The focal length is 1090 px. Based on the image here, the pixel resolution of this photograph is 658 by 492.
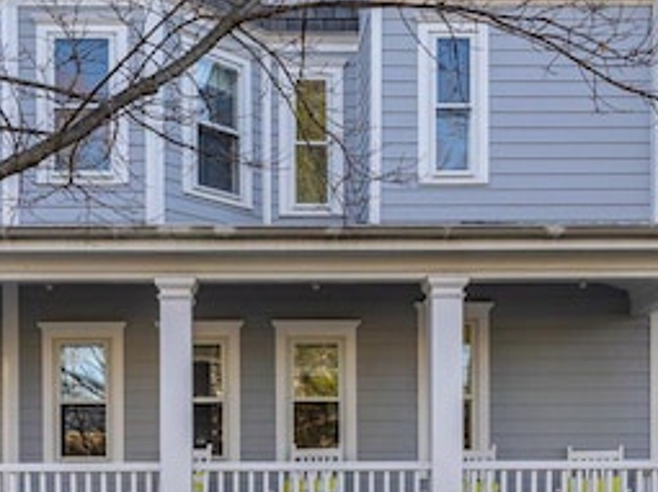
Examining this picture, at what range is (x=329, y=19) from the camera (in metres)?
11.7

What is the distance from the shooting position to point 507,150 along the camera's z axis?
11.5 m

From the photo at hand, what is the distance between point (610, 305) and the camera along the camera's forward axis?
11342 millimetres

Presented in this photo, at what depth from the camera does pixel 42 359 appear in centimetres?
1049

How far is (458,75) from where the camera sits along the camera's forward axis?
454 inches

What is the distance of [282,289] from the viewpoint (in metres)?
10.9

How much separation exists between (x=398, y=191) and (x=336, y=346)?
1.70 metres

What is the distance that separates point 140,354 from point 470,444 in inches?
134

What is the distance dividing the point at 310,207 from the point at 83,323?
2.76 m

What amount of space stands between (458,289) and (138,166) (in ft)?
11.4

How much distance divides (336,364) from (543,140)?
124 inches

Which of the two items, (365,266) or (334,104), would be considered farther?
(334,104)

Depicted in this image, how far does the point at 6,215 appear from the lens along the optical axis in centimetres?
1006

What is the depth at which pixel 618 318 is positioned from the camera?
1133 centimetres

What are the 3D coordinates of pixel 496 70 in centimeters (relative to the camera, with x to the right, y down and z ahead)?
(170, -181, 1154)

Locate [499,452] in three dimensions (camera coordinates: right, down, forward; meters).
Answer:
(1.67, 2.06, 11.13)

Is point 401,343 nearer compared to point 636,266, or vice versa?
point 636,266

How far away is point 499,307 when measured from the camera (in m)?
11.1

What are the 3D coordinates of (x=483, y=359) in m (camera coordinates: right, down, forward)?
(1.51, 1.13, 11.08)

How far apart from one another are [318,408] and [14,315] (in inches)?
125

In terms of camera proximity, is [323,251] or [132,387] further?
[132,387]
